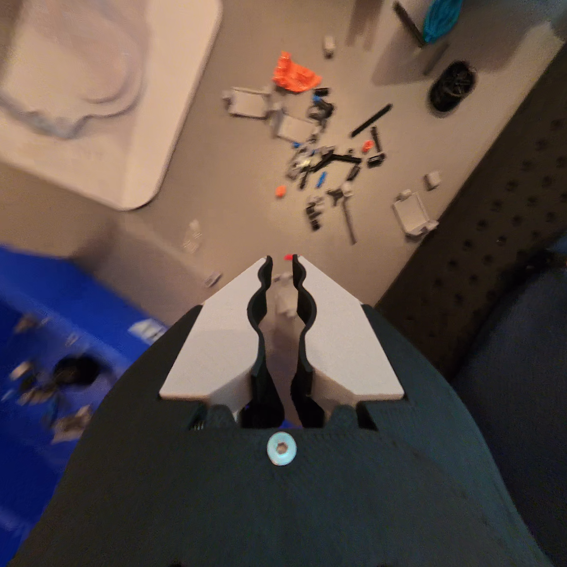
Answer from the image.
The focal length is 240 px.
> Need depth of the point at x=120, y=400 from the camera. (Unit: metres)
About 0.062 meters from the camera.
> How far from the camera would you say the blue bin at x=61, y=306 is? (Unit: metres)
0.154 meters from the camera.
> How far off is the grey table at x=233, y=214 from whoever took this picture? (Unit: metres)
Looks like 0.237 meters.
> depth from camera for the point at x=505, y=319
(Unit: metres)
The point at x=505, y=319 sits about 0.199 meters away.
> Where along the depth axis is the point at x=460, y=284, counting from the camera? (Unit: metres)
0.219 meters or so.
